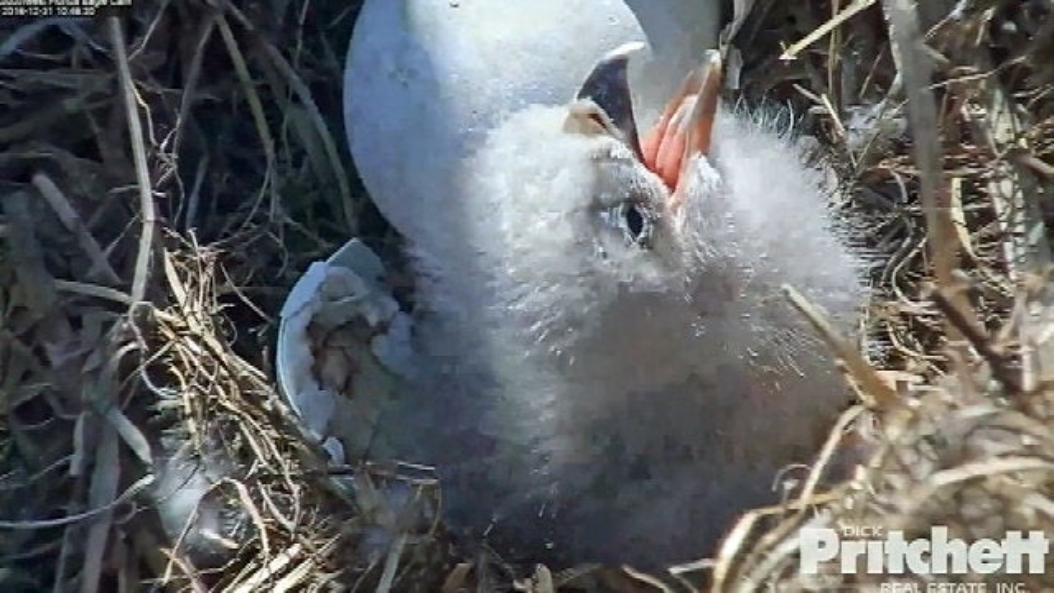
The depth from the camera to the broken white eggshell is 47 centimeters.
